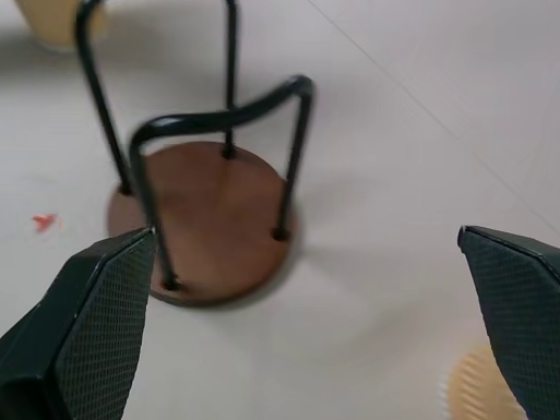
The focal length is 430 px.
1. Does the gap between the lens and the point at 205,207 exceed 50cm?
Nope
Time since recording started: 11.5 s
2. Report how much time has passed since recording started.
11.5 seconds have passed since recording started.
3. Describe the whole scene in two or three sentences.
A round brown wooden piece with black bent-rod legs, like an upside-down stool, lies on a pale, smooth surface. A tan cup-like object is partly visible at the top left, a small red scrap lies at the left, and a yellowish ridged object sits at the bottom right. Two dark, textured gripper fingers reach in from the lower left and the right.
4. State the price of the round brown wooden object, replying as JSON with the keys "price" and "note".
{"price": null, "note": "The price can't be told from the photo."}
5. I'd like the distance from the camera to pixel 236,212. No need to be exact.
Around 24cm
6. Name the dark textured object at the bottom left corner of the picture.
A gripper finger
